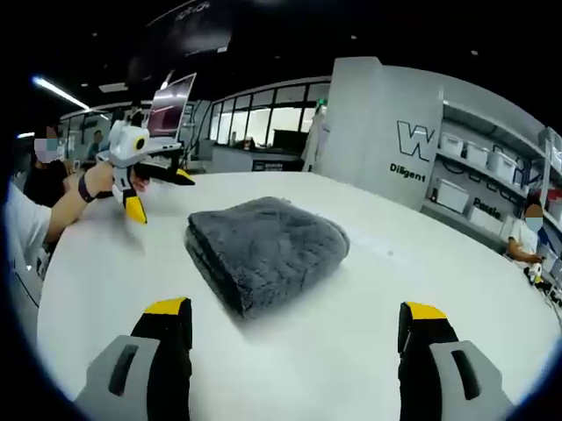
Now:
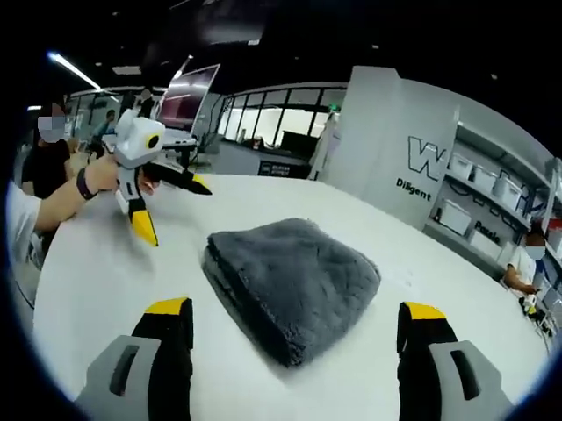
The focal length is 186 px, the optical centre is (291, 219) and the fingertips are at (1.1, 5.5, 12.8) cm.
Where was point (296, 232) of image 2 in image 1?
[262, 206]
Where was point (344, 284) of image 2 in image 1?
[301, 242]
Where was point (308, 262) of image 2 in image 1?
[269, 227]
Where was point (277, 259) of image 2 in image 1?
[241, 225]
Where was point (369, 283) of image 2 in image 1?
[330, 242]
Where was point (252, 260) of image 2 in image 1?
[221, 229]
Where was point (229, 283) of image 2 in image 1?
[202, 249]
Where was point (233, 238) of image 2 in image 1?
[209, 216]
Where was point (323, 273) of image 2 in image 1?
[282, 234]
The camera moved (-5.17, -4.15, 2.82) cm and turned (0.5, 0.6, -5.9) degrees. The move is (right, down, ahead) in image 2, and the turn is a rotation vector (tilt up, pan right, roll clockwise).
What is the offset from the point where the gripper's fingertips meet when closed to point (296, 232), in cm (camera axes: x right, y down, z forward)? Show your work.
Same point in image 1: (262, 206)
Lens distortion: small
With the camera's turn undone = (262, 206) rotated by (-0.5, -0.6, 5.9) degrees = (261, 205)
Parallax in x = 261 − 296 = -35 px
Pixels from centre = 261 − 291 = -30 px
Depth = (focal length × move right − pixels from centre × move ahead) / parallax = (186 × (-5.17) − (-30) × 2.82) / (-35) = (-961.62 − (-84.6)) / (-35) = -877.02 / (-35) = 25.1 cm
Right of the camera = (x − centre x) × depth / focal length = (296 − 291) × 25.1 / 186 = 0.7 cm
Down from the camera = (y − centre y) × depth / focal length = (232 − 219) × 25.1 / 186 = 1.8 cm
From the fingertips = (right, down, depth) − fingertips = (0.7, 1.8, 25.1) − (1.1, 5.5, 12.8) = (-0.4, -3.7, 12.3) cm
Would the fingertips close on that exact spot? no
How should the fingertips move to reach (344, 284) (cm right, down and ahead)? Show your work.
Same point in image 1: (301, 242)
Lens distortion: too large to triangulate
Depth ≈ 19.0 cm
Right of the camera ≈ 5.8 cm
Down from the camera ≈ 7.2 cm
From the fingertips = (right, down, depth) − fingertips = (5.8, 7.2, 19.0) − (1.1, 5.5, 12.8) = (4.7, 1.7, 6.2) cm
Would the fingertips close on that exact spot? no
